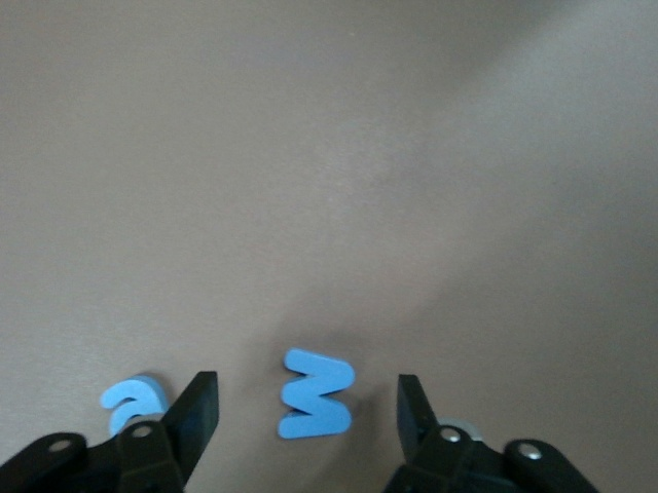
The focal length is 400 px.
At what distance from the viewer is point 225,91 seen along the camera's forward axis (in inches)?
7.50

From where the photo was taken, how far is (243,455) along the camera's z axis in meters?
0.18

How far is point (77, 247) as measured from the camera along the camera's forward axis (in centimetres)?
18.1

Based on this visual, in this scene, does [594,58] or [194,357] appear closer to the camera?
[194,357]

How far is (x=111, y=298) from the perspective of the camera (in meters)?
0.18

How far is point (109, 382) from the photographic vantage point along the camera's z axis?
0.18m

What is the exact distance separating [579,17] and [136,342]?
270 millimetres

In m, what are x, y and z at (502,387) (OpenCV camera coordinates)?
(0.079, 0.064, 0.185)

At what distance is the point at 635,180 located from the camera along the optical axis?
0.644 ft

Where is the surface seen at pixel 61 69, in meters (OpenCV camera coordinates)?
(-0.129, -0.086, 0.188)

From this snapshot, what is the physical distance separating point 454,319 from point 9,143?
0.22 m

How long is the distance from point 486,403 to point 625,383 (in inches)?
2.68

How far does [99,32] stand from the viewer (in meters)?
0.19

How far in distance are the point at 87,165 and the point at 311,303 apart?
0.12m

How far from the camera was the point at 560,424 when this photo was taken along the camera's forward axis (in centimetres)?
18.4
